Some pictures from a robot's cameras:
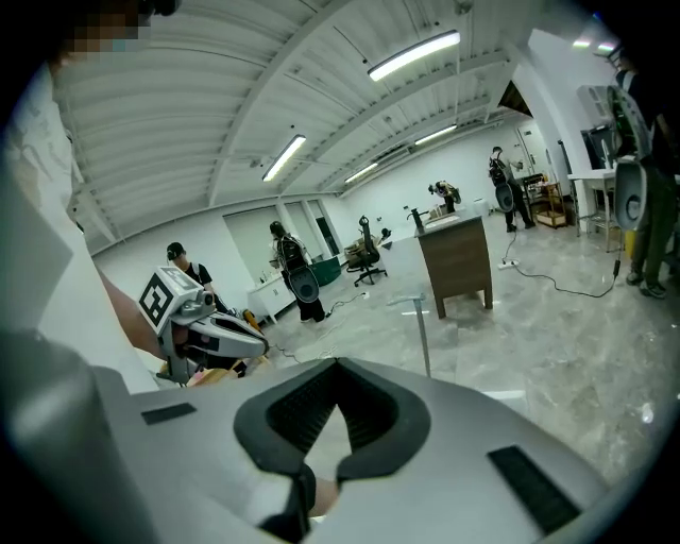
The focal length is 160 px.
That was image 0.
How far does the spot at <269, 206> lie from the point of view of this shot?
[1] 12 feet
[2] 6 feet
1
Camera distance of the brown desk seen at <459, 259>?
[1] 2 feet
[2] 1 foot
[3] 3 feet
3
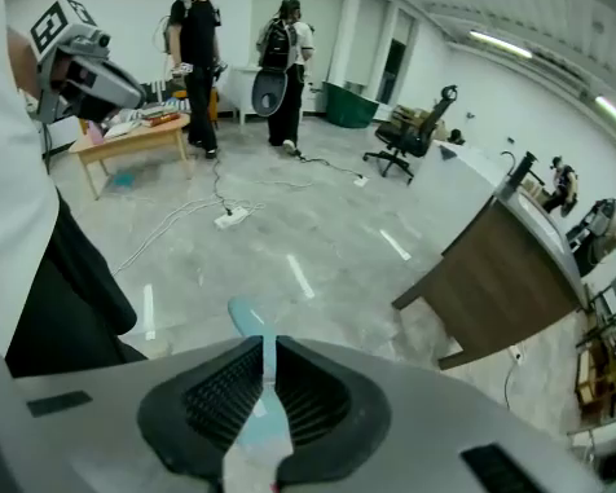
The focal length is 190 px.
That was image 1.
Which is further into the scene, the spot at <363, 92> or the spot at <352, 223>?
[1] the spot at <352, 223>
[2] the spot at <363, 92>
2
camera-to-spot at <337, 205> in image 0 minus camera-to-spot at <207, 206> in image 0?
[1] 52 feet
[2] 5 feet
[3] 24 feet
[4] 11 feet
4
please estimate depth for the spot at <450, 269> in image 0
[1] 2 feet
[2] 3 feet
2
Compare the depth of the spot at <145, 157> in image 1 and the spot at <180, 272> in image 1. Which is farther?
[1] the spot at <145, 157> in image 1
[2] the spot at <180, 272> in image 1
1
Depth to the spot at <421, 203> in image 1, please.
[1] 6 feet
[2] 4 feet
1
